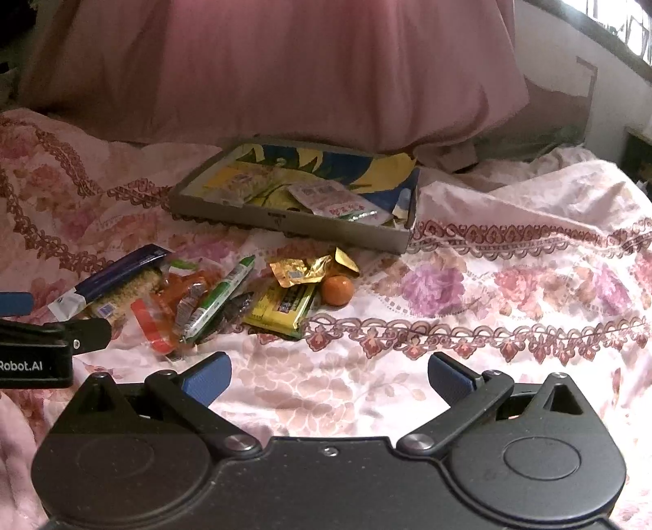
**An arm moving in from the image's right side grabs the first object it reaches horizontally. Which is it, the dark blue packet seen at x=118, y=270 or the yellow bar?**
The yellow bar.

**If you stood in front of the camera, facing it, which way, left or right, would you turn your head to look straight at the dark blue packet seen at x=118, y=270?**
Right.

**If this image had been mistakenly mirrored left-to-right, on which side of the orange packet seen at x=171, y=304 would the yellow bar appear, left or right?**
Left.

